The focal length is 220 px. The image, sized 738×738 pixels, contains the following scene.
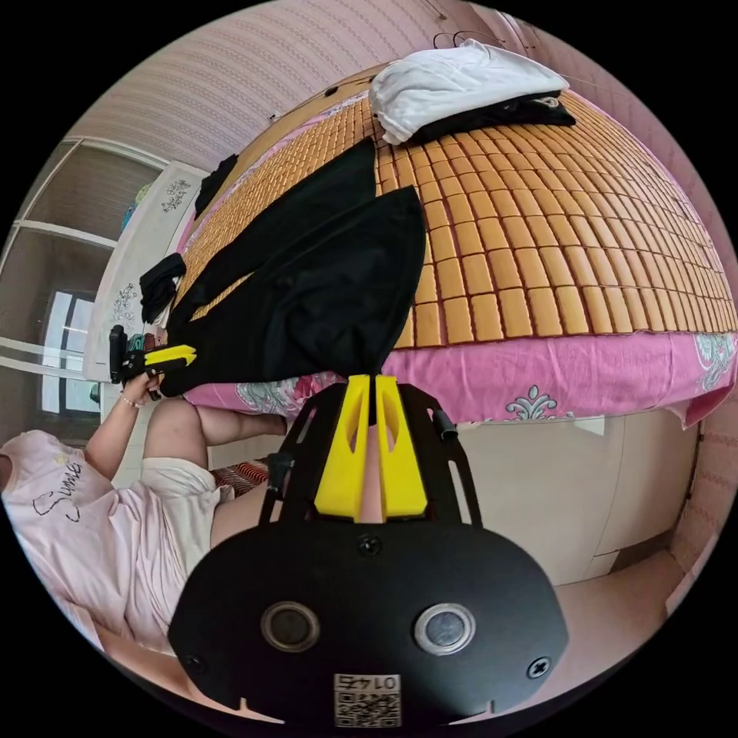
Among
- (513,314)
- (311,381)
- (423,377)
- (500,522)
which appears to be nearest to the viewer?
(513,314)

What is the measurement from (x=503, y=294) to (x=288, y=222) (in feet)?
1.026

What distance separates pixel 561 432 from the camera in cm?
41.0

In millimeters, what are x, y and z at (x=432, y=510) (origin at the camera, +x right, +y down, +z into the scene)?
(18, 40, 57)

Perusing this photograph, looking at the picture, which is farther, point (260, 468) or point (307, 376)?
point (260, 468)

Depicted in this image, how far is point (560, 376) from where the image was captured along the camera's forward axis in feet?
0.383

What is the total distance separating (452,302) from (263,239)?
1.089ft

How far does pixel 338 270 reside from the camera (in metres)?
0.194

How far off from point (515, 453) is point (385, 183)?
610 millimetres

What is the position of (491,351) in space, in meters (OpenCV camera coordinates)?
(0.084, -0.018, 0.137)

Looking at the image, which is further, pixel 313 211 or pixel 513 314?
pixel 313 211

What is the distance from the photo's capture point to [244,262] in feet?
1.040

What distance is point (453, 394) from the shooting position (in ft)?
0.520

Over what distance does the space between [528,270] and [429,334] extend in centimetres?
9.2

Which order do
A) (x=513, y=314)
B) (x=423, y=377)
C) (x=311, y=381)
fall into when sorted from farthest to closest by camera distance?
(x=311, y=381), (x=423, y=377), (x=513, y=314)

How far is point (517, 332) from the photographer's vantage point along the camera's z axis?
0.125 m

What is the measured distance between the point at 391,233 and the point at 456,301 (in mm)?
98

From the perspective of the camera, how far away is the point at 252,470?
47.8cm

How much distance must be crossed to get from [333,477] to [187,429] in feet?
2.029

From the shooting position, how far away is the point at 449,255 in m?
0.154

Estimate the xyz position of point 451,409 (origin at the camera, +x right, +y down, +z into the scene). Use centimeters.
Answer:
(6.5, 2.5, 16.7)

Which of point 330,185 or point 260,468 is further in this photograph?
point 260,468

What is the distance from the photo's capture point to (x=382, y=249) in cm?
18.1
